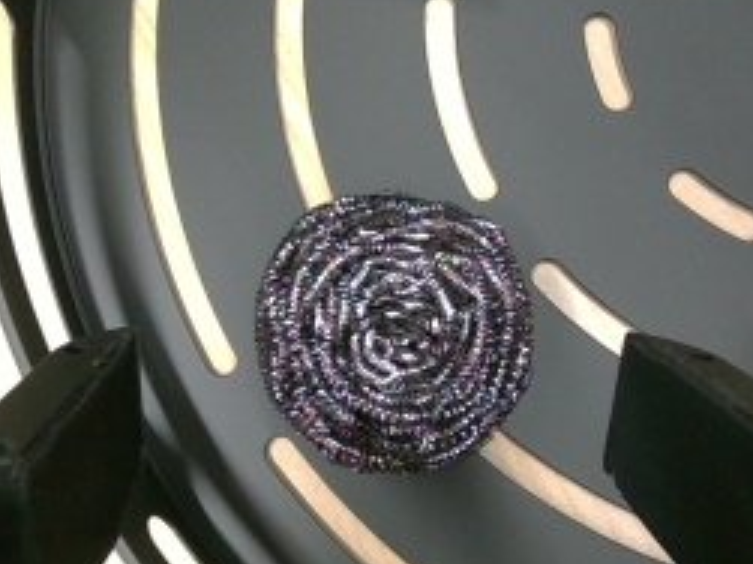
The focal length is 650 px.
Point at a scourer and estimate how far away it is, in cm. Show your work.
Position in the image: (391, 331)
Edge pixels: (256, 334), (529, 334)
Span in the image = 529 − 256 = 273 px
True span ≈ 5.5 cm
Distance = focal length × true span / span in the image = 650 × 5.5 / 273 = 13.1 cm
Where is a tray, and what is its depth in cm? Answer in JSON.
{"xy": [730, 94], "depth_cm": 16.0}
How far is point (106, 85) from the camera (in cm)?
17.7
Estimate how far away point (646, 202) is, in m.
0.161
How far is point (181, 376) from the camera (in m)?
0.170
